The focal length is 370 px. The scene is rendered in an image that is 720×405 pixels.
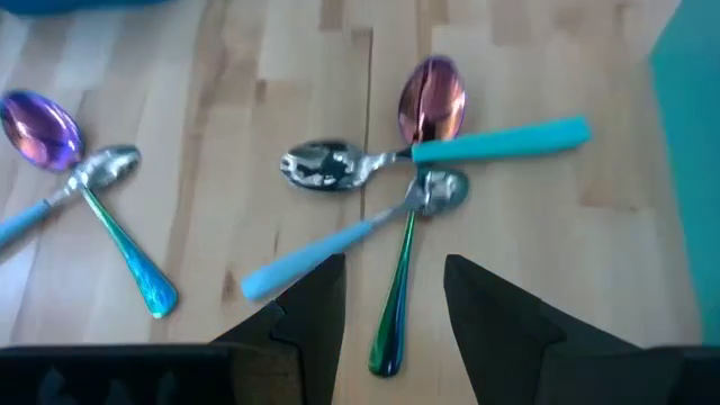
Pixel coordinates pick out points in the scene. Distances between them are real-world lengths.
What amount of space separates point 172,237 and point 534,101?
26.1 cm

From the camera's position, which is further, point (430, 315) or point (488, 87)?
point (488, 87)

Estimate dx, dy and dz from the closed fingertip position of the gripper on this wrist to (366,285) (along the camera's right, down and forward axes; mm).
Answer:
(-8, 29, 111)

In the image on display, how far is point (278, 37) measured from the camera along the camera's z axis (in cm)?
28.6

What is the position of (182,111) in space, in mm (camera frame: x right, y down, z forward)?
(-137, -71, 275)

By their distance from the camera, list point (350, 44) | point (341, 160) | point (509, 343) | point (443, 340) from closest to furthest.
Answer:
point (509, 343) → point (443, 340) → point (341, 160) → point (350, 44)

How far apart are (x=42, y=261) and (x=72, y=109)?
122mm

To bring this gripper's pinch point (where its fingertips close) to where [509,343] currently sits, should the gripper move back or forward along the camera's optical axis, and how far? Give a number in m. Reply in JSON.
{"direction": "back", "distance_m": 0.041}

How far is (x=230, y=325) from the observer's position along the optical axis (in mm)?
222

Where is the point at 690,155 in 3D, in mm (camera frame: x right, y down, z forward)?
(187, -29, 206)

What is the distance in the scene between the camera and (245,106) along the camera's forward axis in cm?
27.0

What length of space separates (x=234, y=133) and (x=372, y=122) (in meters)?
0.101

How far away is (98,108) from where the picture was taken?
0.285m

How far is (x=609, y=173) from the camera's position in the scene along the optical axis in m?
0.224

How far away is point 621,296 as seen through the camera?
0.664 feet

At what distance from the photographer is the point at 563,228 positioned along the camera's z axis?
0.217 m

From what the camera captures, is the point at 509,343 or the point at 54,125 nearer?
the point at 509,343

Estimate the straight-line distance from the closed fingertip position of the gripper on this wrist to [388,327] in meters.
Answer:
0.111

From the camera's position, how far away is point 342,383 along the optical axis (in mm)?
205

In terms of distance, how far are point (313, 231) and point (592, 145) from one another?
18.7 cm

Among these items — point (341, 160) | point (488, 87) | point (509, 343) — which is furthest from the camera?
point (488, 87)

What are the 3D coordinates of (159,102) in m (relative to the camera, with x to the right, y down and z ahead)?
(-0.158, -0.080, 0.280)

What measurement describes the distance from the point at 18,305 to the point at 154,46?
0.703 feet

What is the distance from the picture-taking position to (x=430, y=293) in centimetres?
21.5

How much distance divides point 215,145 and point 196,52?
90 mm

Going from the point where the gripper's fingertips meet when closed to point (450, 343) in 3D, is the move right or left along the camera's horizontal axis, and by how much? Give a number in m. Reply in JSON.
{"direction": "right", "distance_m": 0.039}

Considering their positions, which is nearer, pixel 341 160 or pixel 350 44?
pixel 341 160
